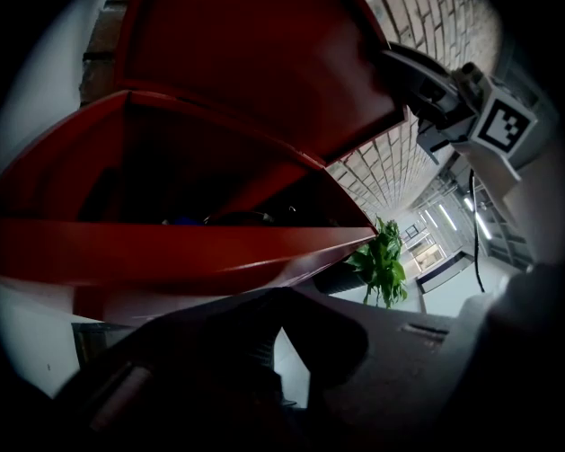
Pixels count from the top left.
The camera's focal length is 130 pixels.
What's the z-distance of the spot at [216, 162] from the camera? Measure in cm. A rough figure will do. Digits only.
17

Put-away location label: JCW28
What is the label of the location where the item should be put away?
The item should be put away at the location labelled JCW28.

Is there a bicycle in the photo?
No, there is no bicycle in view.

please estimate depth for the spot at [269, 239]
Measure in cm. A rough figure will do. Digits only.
6

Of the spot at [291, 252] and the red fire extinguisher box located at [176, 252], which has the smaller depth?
red fire extinguisher box located at [176, 252]

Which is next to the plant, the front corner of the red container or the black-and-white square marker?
The front corner of the red container is next to the plant.

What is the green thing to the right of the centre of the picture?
It is a leafy plant.

